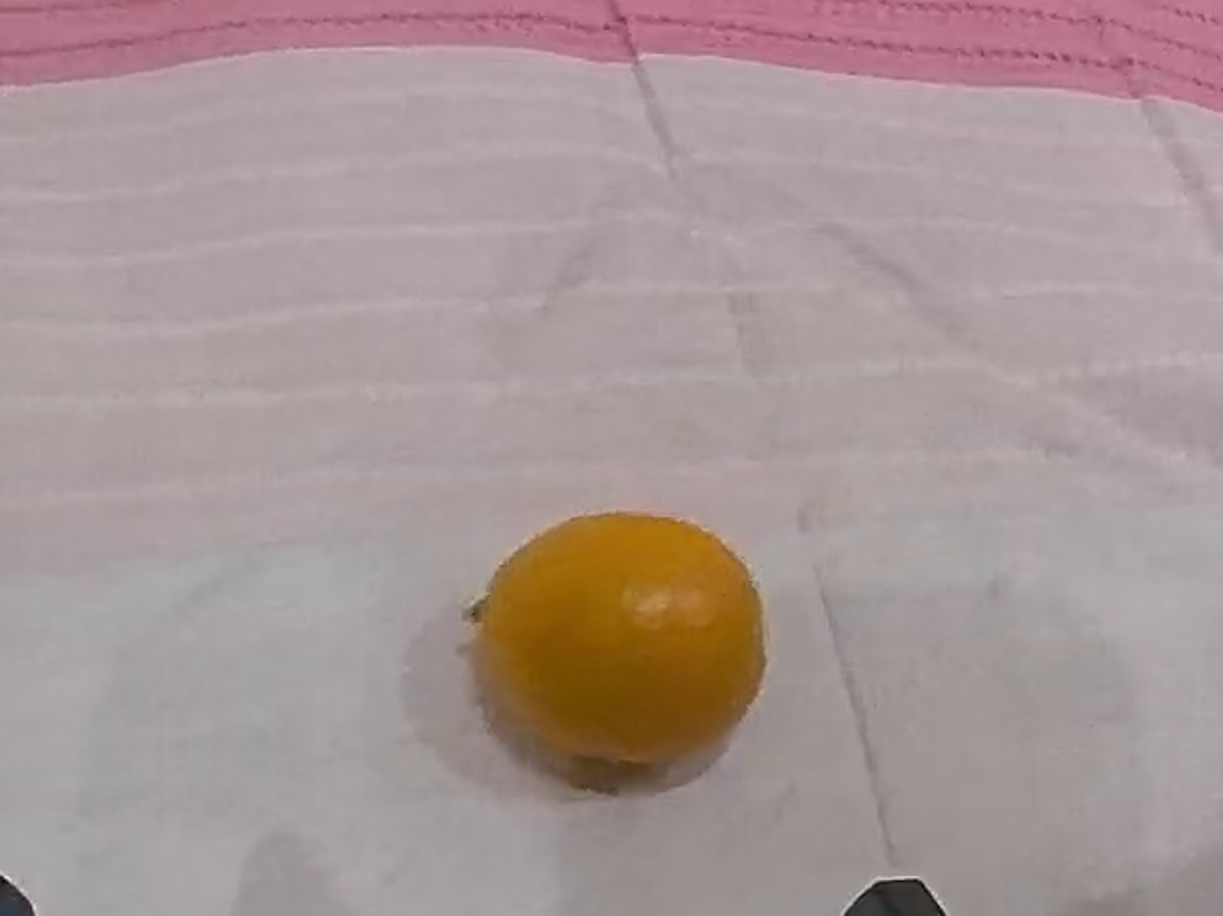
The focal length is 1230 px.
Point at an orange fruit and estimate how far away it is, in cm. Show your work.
Position in the image: (621, 635)
Edges: (475, 640), (763, 640)
Apparent span = 763 − 475 = 288 px
True span ≈ 4.0 cm
Depth = focal length × true span / apparent span = 1230 × 4.0 / 288 = 17.1 cm
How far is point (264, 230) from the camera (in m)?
0.23
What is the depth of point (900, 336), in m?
0.23
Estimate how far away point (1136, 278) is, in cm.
23.9
